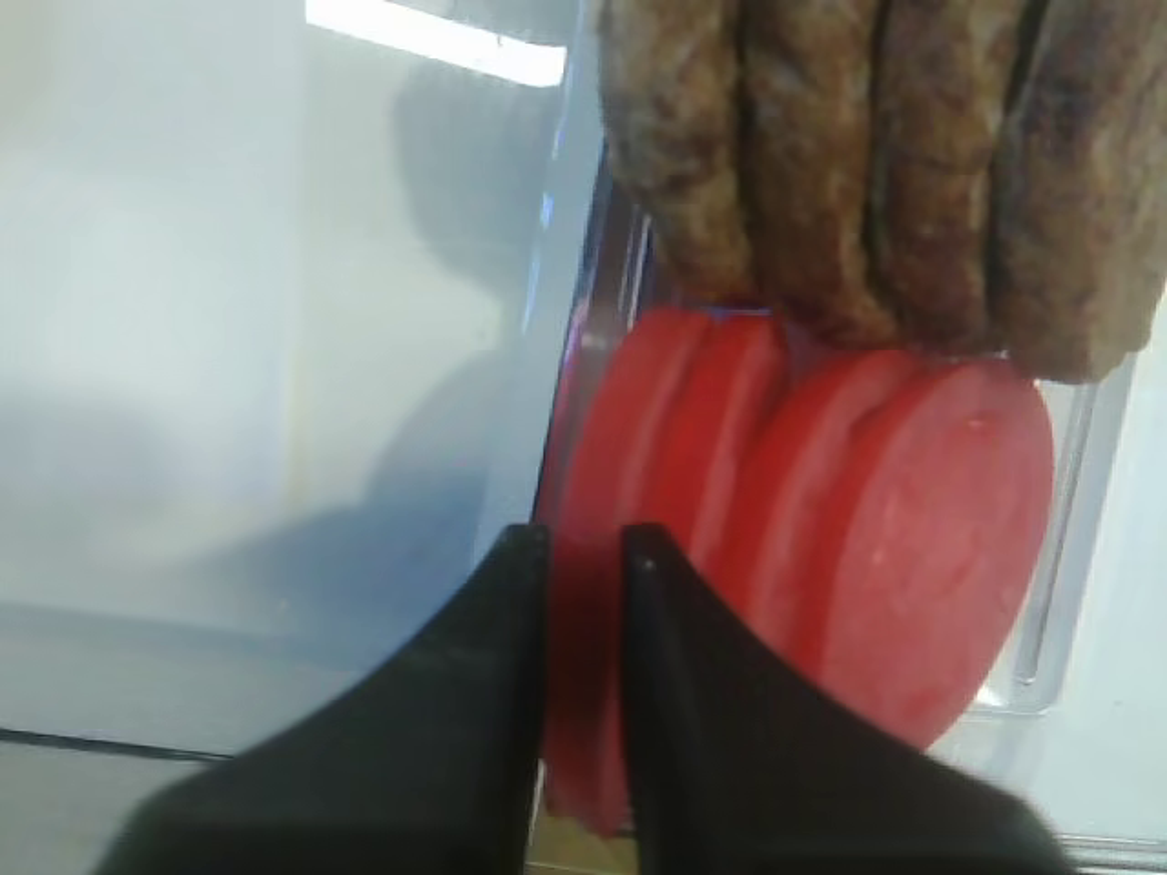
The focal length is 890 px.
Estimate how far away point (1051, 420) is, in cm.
20.6
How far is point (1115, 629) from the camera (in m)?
0.22
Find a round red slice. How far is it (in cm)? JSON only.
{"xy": [622, 429], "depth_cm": 12.2}
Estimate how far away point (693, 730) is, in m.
0.07
